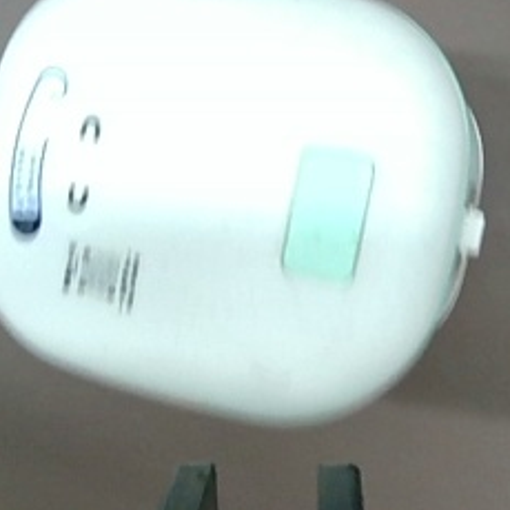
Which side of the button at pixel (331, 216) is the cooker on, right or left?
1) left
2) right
1

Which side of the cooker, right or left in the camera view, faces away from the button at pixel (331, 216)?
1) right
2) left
2

